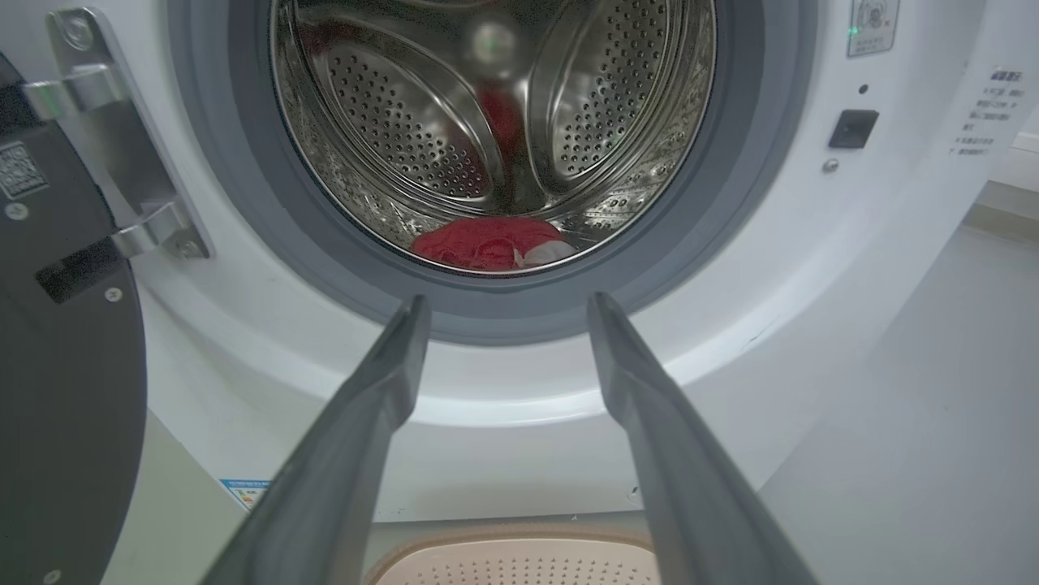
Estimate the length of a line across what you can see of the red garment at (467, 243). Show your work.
Real size ≈ 12.2 cm
Edges: (412, 243), (541, 243)
Size in pixels = 541 − 412 = 129 px
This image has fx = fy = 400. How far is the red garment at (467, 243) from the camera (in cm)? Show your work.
Distance from the camera = focal length × real size ÷ size in pixels = 400 × 12.2 ÷ 129 = 37.8 cm
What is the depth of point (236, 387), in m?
0.310
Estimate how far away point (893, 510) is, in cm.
49.3
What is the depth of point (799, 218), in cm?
26.3
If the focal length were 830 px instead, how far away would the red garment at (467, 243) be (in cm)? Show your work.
Distance from the camera = focal length × real size ÷ size in pixels = 830 × 12.2 ÷ 129 = 78.5 cm
